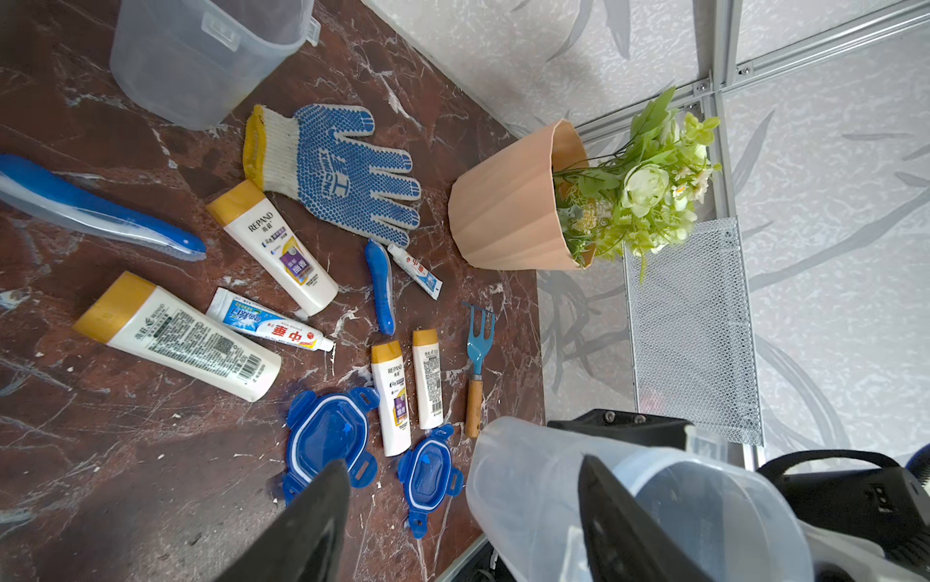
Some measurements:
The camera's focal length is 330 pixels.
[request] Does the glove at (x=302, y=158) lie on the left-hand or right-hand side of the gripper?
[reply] Left
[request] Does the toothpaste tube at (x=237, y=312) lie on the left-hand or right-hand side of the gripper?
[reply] Left
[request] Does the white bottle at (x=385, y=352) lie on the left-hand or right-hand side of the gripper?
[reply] Left
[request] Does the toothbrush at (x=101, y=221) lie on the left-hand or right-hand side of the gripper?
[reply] Left
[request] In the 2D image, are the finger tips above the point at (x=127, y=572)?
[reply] Yes
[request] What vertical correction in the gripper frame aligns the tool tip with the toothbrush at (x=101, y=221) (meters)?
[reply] 0.030 meters up
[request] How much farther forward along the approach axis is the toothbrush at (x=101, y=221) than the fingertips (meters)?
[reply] Around 0.144 meters
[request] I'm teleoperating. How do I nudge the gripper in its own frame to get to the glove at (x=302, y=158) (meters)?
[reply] 0.161 meters to the left, 0.050 meters up, 0.286 meters forward
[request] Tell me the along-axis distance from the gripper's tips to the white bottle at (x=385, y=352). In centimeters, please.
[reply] Around 24.0 centimeters
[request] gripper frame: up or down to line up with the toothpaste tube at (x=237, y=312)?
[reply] Down
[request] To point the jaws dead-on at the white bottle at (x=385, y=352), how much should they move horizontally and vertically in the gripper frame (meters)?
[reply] 0.087 meters to the left, 0.140 meters down
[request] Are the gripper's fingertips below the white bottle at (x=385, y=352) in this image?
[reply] Yes
